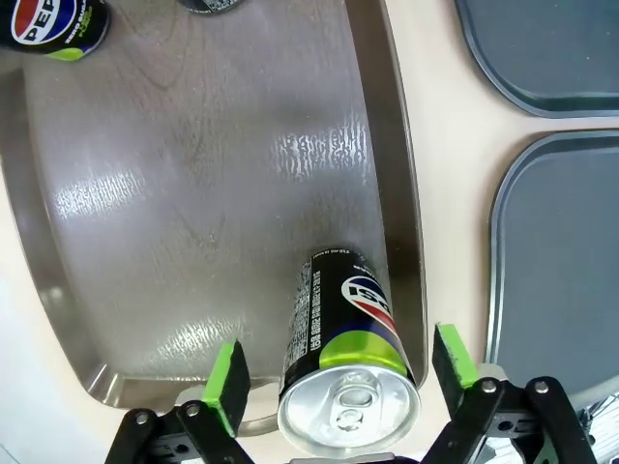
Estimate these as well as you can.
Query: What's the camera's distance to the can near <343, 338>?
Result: 0.120 metres
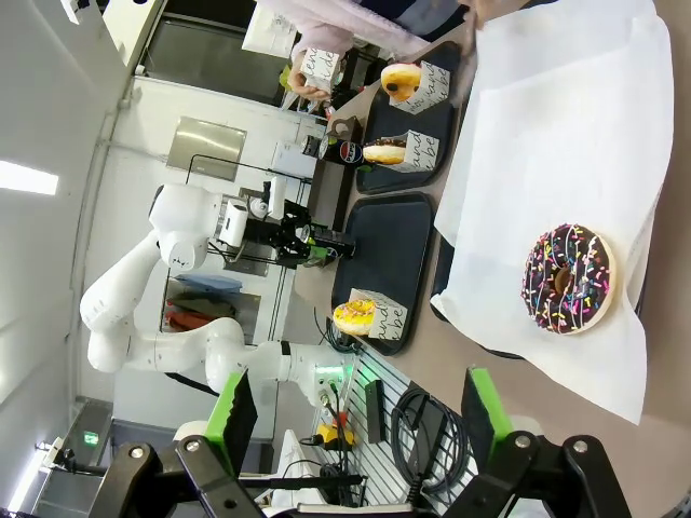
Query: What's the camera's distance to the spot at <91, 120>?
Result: 3.095 metres
